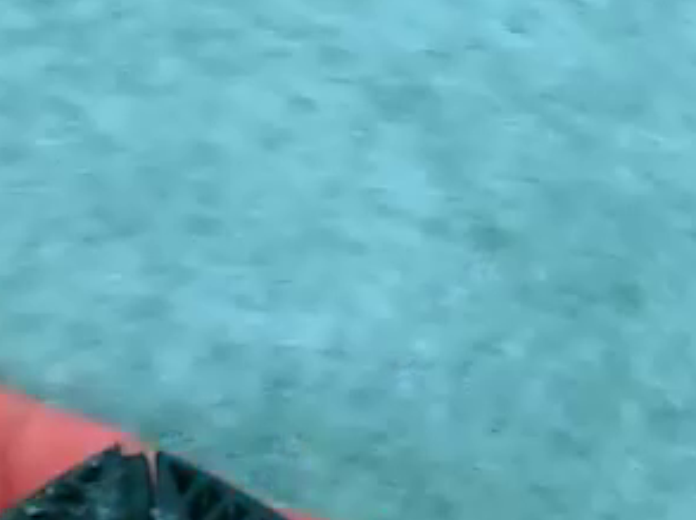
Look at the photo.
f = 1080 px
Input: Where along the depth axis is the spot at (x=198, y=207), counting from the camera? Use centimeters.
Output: 19.5 cm
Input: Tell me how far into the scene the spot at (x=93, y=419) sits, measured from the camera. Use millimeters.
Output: 181 mm
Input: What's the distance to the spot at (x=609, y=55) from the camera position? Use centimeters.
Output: 23.8 cm
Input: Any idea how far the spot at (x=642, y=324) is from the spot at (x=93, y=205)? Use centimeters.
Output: 11.5 cm
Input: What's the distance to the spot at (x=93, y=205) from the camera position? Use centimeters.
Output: 18.8 cm
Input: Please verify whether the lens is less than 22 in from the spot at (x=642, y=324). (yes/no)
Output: Yes
